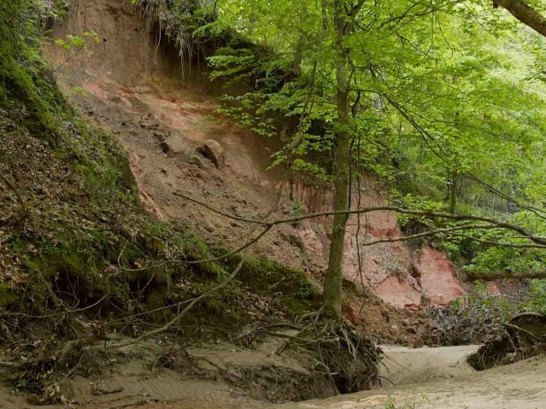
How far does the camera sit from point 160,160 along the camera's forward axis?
1370cm

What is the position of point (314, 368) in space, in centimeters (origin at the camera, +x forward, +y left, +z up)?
(801, -63, -248)

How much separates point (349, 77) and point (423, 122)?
7.09ft

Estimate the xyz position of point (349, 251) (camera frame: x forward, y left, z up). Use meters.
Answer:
(15.16, -2.19, -1.35)

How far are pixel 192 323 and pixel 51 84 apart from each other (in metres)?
5.63

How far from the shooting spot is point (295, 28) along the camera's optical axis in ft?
29.8

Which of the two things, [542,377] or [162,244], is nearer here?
[542,377]

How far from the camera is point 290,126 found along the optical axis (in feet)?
54.8

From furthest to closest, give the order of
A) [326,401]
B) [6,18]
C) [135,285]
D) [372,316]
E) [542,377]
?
1. [372,316]
2. [6,18]
3. [135,285]
4. [326,401]
5. [542,377]

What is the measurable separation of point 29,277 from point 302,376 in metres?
3.84

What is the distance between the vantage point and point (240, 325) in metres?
8.29

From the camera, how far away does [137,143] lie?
46.0ft

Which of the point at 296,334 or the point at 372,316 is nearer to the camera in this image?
the point at 296,334

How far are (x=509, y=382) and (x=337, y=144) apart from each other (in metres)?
5.78

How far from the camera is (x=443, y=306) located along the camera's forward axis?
14.7 meters

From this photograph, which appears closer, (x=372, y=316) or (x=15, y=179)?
(x=15, y=179)

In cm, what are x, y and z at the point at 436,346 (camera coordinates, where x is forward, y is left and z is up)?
(1257, -397, -345)

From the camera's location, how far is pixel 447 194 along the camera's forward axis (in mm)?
19119

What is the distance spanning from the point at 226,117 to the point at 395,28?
364 inches

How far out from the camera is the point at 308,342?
8369 millimetres

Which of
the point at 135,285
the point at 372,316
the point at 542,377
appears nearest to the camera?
the point at 542,377

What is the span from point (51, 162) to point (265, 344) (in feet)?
13.8

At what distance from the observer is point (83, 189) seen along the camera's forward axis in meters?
8.46
